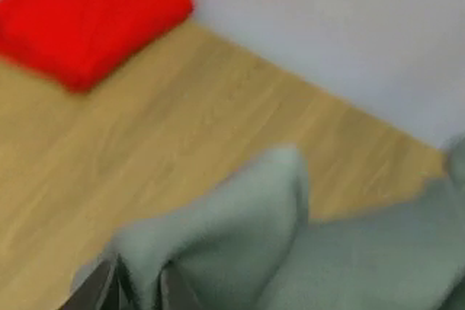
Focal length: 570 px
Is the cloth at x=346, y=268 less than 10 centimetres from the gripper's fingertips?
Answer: Yes
